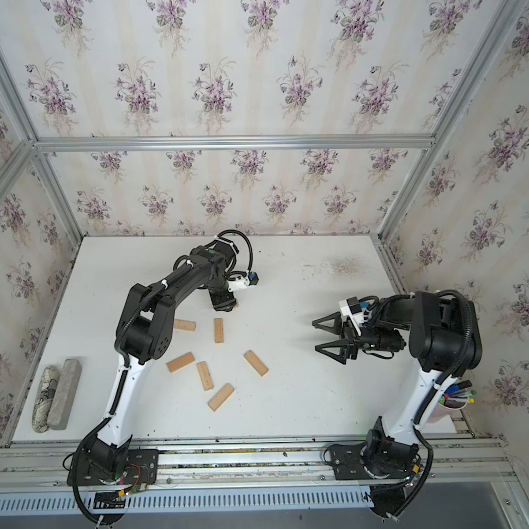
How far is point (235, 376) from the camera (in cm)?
88.5
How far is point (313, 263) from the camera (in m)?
1.15
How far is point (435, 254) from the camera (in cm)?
101.9
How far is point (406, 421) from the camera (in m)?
0.62
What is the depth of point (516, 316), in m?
0.75
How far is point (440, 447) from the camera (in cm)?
78.8
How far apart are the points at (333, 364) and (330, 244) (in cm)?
56.6
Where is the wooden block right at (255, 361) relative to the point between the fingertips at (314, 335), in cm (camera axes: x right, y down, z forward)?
-14.8, 8.7, 6.8
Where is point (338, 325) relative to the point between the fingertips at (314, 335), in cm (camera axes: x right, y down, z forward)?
7.6, -2.2, 3.3
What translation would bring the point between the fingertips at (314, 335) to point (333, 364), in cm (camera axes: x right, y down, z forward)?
3.4, 6.1, -5.2
